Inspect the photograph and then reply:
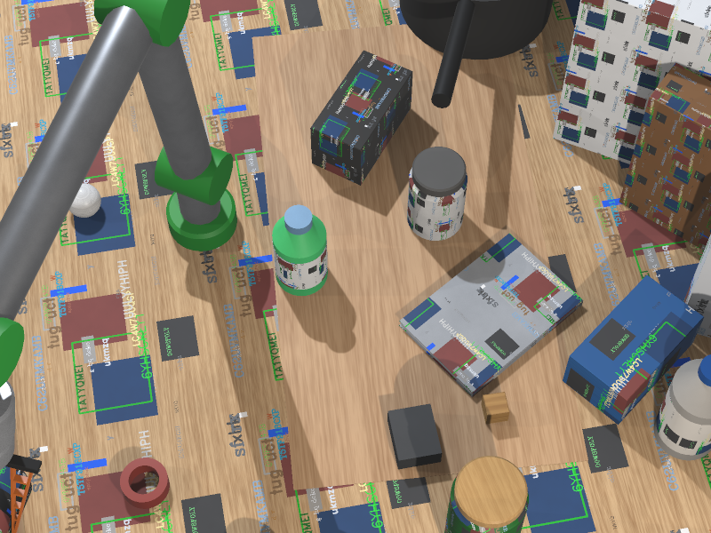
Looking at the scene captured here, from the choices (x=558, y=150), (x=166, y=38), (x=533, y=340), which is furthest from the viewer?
(x=558, y=150)

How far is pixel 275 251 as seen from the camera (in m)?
1.627

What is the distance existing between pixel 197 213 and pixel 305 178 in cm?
15.7

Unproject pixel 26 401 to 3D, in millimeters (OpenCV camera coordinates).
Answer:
(-358, 146, 1619)

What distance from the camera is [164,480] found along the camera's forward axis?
5.097 ft

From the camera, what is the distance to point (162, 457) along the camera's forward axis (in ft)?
5.207

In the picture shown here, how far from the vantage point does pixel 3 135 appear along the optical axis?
1793mm

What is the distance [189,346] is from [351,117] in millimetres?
323

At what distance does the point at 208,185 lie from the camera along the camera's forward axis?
1601mm

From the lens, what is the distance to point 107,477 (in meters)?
1.575

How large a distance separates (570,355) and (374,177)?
13.46 inches

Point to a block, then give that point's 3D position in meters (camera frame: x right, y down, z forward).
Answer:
(495,408), at (0.149, 0.151, 1.589)

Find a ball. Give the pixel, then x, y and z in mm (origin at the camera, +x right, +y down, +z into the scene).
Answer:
(86, 202), at (-308, -74, 1705)

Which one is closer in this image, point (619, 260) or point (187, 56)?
point (619, 260)

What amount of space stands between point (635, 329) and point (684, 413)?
4.95 inches

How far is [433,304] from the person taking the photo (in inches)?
65.58

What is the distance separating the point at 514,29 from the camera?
1811 mm

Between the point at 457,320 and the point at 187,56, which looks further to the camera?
the point at 187,56

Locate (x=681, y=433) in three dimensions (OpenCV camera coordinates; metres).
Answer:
(0.336, 0.172, 1.536)
